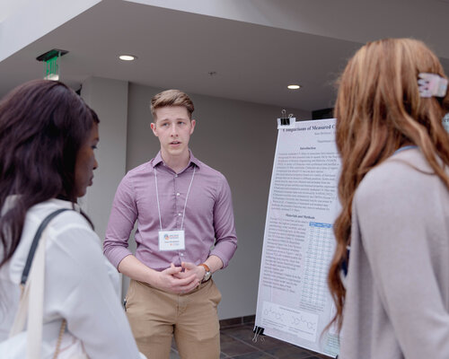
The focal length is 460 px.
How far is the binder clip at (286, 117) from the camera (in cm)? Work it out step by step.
Opposite edges: (284, 109), (284, 128)
Actual span ≈ 9.4 cm
Span in pixels = 128 − 109 = 19 px
Distance from the camera = focal length × actual span / span in pixels = 460 × 9.4 / 19 = 227.6 cm
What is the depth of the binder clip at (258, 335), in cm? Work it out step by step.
Opposite edges: (255, 325), (255, 342)
Actual span ≈ 8.0 cm
Span in pixels = 342 − 325 = 17 px
Distance from the camera = focal length × actual span / span in pixels = 460 × 8.0 / 17 = 216.5 cm
